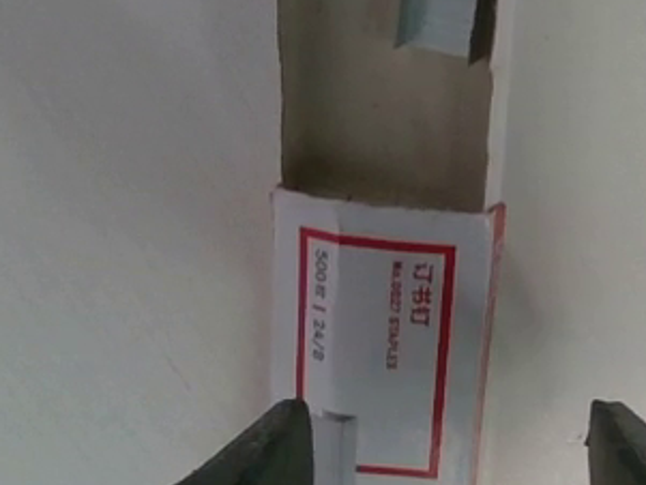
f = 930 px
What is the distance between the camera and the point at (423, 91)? About 15.4 cm.
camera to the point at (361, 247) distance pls About 14.9 cm.
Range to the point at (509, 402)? About 16.4 cm.
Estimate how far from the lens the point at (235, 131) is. About 17.0 cm.
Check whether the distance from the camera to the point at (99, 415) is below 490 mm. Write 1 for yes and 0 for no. 1
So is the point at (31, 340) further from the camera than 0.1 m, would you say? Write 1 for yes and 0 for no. 1
